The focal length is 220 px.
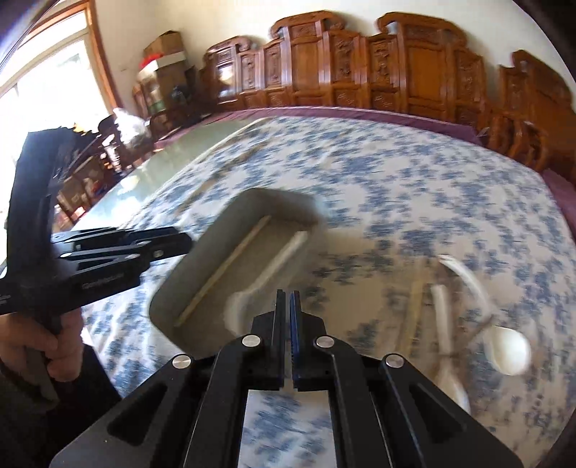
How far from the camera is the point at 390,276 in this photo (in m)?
0.22

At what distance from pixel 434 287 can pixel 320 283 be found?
130 mm

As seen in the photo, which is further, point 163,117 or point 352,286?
point 163,117

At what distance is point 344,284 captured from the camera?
22.8cm

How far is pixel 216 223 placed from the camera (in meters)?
0.26

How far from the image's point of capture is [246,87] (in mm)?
1335

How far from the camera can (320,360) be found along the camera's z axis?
0.07 m

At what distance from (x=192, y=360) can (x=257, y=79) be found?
1.70m

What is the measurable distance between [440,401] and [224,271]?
0.26 meters

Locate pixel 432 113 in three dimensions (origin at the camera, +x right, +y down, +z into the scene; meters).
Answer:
(0.771, -0.683, 0.835)

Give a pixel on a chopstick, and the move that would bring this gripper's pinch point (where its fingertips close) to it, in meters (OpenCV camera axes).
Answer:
(223, 270), offset (-0.080, -0.003, 0.138)

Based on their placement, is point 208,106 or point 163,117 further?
point 208,106

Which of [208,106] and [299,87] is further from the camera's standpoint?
[208,106]

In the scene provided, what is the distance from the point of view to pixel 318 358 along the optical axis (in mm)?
75

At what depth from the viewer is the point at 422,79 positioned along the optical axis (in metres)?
0.76

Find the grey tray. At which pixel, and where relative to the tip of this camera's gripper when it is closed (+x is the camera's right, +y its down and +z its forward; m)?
(202, 259), offset (-0.100, -0.017, 0.117)

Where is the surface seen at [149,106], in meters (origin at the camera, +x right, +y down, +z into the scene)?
(-1.185, -1.178, 1.373)

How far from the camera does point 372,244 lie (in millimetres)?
257

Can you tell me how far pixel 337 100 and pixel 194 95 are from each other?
4.310 feet
